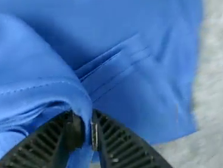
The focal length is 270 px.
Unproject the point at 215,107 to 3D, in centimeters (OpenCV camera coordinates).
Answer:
(8.9, 2.0, 24.2)

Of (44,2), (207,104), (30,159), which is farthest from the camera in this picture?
(207,104)

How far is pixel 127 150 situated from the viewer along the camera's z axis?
0.321 ft

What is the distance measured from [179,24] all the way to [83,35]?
0.263 ft

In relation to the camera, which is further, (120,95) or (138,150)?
(120,95)

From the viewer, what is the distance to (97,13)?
194mm

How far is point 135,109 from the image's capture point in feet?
0.709

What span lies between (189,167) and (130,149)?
17.0cm

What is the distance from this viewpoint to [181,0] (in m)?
0.218

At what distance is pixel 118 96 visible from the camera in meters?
0.210

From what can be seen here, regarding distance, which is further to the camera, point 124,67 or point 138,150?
point 124,67

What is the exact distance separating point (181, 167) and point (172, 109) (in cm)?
5.8

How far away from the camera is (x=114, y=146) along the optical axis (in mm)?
100

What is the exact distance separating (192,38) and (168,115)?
6.6 cm

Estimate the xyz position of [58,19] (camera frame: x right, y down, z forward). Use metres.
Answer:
(-0.037, -0.045, 0.186)

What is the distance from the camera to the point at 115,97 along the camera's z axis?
0.688 ft

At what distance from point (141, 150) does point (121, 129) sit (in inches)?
0.56

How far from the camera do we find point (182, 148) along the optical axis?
9.60 inches

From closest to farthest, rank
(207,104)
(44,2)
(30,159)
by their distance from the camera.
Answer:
(30,159) → (44,2) → (207,104)

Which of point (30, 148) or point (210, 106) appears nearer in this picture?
point (30, 148)

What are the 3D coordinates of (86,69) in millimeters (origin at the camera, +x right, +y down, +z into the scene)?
(-19, -11, 198)

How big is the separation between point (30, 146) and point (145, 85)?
130 mm

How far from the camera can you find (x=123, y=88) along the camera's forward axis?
0.210 metres
